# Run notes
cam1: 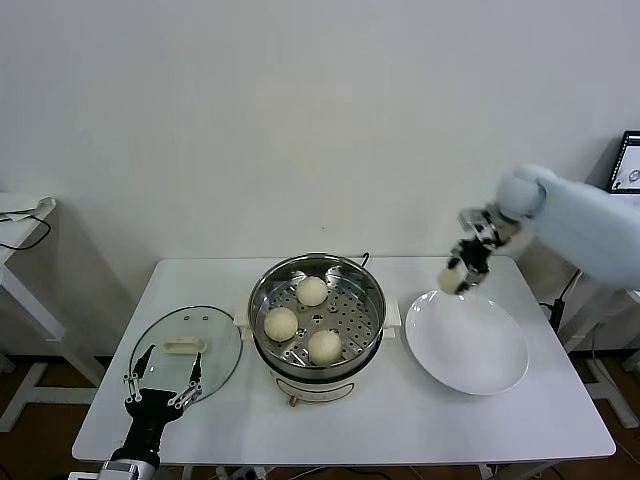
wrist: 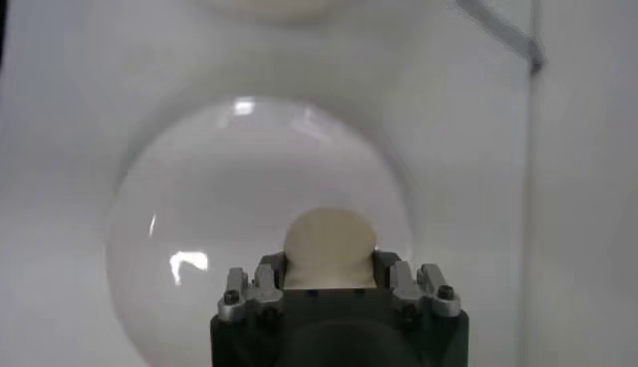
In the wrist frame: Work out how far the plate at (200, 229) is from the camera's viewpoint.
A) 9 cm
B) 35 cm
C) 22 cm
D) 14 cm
B) 35 cm
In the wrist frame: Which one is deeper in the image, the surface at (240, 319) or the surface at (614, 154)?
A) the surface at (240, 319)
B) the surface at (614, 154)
B) the surface at (614, 154)
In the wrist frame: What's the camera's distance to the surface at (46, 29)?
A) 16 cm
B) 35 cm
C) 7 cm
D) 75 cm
B) 35 cm
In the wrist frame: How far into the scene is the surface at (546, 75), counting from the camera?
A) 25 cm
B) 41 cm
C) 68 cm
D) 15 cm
B) 41 cm
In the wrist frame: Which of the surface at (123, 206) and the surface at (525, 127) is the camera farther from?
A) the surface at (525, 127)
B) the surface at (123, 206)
A) the surface at (525, 127)
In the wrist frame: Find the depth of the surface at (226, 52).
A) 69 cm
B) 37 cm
B) 37 cm
